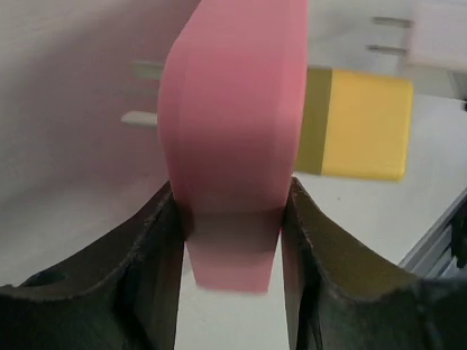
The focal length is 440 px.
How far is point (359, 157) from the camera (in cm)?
16.0
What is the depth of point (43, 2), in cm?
14.9
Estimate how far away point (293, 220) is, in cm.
10.5
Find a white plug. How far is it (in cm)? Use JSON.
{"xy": [466, 49], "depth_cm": 16.5}
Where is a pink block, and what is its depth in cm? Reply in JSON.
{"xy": [231, 98], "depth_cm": 9.3}
